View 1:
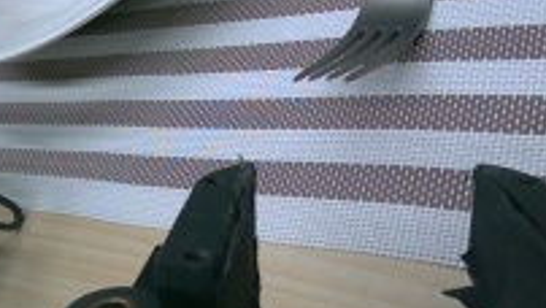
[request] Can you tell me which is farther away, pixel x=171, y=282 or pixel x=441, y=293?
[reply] Pixel x=441, y=293.
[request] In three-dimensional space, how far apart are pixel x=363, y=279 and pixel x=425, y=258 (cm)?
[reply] 1.7 cm.
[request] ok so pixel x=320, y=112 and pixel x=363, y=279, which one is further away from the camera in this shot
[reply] Pixel x=320, y=112.
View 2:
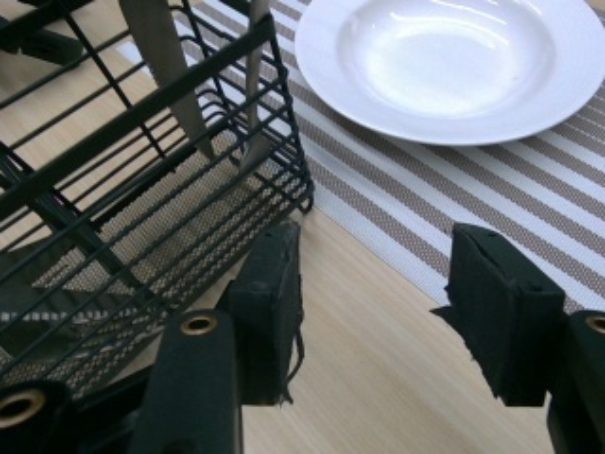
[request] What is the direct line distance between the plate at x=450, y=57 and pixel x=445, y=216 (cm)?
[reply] 13.9 cm.
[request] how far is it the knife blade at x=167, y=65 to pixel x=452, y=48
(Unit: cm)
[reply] 21.8 cm.
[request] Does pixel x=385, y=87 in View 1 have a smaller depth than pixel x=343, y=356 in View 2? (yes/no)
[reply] Yes.
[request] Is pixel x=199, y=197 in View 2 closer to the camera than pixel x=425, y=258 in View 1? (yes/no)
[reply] No.
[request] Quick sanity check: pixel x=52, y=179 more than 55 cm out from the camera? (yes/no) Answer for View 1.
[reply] No.
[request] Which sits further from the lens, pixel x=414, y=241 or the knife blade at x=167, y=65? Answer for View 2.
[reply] Pixel x=414, y=241.
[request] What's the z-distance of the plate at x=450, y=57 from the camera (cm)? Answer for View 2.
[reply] 30.2 cm.
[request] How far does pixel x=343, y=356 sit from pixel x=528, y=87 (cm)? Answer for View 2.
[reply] 21.3 cm.
